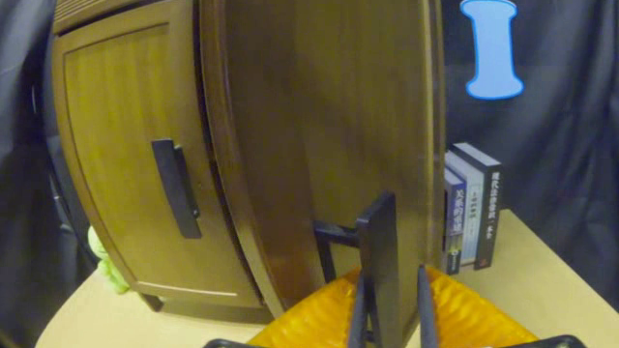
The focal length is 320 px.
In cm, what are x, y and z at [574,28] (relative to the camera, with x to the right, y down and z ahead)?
(63.0, -40.4, 47.4)

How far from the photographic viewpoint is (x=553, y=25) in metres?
0.50

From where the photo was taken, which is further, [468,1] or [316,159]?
[468,1]

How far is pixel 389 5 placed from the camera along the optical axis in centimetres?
16.6

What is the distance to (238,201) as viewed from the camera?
0.11 m

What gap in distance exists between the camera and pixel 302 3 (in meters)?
0.12

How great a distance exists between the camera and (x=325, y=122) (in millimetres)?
143

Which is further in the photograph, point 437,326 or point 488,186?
point 488,186

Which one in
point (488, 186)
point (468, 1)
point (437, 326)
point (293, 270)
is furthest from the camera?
point (468, 1)

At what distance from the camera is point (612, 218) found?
528 mm

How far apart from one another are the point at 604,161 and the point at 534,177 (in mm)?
228

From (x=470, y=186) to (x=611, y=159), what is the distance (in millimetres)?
611

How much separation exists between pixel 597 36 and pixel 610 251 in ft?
2.24

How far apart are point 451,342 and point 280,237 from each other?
3.09 inches

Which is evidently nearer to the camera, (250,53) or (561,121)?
(250,53)

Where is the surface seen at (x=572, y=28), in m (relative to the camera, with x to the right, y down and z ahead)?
(0.626, -0.404, 0.477)

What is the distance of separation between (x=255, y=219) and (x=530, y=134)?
0.76 m

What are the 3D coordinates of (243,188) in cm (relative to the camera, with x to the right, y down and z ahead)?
(-2.4, 0.6, 11.0)

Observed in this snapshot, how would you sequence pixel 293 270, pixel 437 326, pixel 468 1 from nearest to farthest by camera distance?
pixel 437 326, pixel 293 270, pixel 468 1

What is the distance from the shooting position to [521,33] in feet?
1.76

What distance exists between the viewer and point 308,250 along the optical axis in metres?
0.14

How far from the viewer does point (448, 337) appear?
80mm

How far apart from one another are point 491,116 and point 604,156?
38.5 cm
